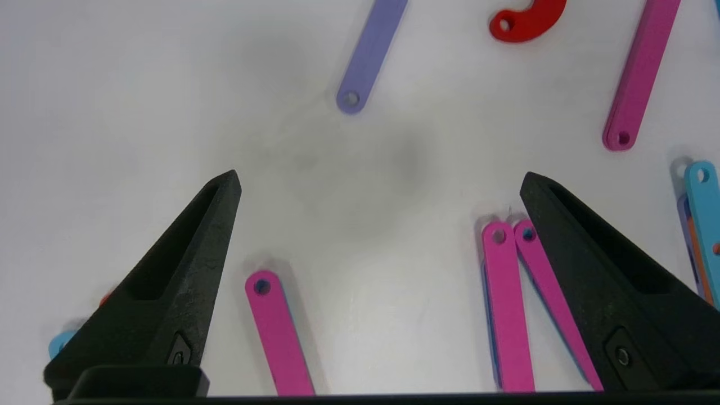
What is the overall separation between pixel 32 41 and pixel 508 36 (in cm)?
28.7

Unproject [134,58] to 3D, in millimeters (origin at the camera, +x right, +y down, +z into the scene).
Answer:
(-132, -84, 213)

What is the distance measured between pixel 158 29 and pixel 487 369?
0.964 feet

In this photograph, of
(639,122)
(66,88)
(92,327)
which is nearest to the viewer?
(92,327)

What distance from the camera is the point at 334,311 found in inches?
8.78

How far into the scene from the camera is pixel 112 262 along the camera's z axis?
8.26 inches

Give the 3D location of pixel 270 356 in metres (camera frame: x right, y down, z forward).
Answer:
(-0.050, 0.092, 0.212)

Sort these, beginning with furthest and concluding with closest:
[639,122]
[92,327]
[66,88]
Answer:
[639,122]
[66,88]
[92,327]

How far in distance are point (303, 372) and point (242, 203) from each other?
106mm

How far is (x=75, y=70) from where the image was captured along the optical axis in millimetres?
210

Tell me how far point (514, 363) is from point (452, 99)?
0.17 meters

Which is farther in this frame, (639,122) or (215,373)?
(639,122)

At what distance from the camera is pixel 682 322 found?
6.7cm

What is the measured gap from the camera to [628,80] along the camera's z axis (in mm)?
239

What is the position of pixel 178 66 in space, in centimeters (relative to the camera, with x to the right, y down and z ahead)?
(-10.7, -8.0, 21.5)

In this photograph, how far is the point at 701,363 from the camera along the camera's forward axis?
2.41 inches

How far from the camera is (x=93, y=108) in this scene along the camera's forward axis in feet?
0.69

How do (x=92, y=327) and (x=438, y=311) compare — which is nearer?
(x=92, y=327)

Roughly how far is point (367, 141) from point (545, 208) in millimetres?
136

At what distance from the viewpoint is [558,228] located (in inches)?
3.86

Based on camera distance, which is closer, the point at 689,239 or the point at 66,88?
the point at 66,88

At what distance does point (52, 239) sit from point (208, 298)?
180mm

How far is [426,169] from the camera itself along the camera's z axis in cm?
22.9
